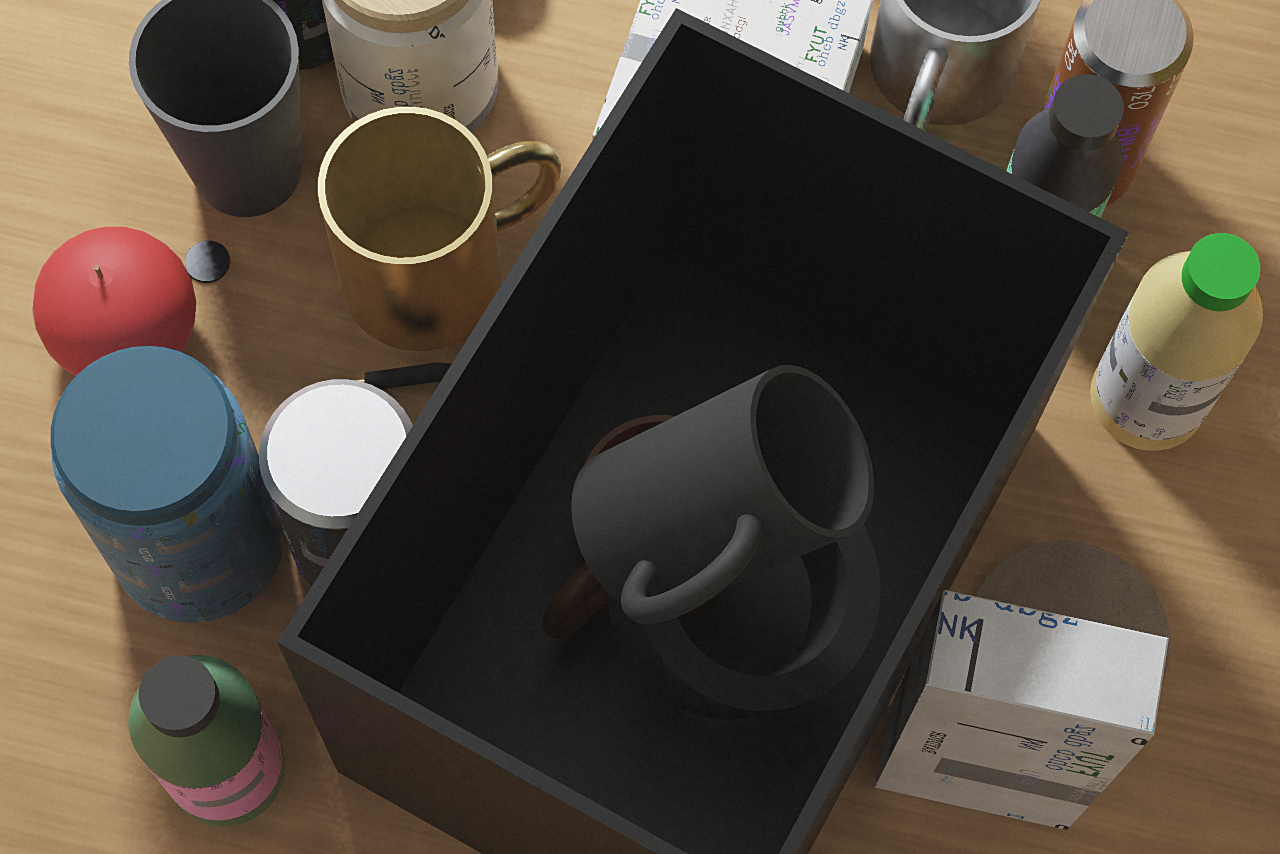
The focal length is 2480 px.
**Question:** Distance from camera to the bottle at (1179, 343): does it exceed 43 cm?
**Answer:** Yes.

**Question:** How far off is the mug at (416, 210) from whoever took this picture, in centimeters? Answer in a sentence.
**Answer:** The camera is 119.3 cm from the mug at (416, 210).

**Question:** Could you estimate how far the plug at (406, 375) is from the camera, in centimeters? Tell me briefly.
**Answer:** Around 115.9 cm.

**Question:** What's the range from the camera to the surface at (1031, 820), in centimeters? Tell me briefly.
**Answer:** Around 109.5 cm.

